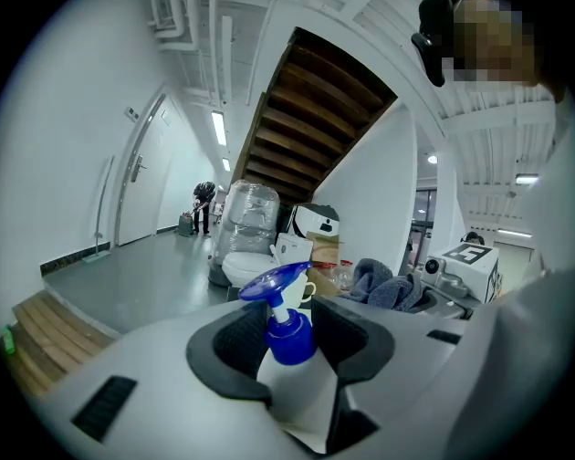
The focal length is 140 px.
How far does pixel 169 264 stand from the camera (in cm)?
131.4

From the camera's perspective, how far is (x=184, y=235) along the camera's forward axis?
8.371ft

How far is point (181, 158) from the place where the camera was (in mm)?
2154

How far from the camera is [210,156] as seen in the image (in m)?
3.682

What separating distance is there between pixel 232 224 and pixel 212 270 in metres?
0.508

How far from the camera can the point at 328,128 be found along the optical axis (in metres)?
1.473

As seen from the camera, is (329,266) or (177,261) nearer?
(329,266)

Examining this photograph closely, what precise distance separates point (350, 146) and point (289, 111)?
2.972 ft

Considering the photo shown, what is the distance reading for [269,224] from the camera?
1.398 m

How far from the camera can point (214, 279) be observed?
1.223 meters

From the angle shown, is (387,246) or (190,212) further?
(190,212)

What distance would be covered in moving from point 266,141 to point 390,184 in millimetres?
1569

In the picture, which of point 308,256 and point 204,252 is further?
point 204,252

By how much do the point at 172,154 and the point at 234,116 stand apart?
1343 millimetres

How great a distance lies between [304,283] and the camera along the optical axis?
35.7 cm

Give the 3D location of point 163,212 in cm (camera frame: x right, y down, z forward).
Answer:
(-233.7, -34.1, 209.0)

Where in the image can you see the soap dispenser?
(303, 394)

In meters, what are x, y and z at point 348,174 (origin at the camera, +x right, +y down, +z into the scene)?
(0.856, -0.784, 1.781)
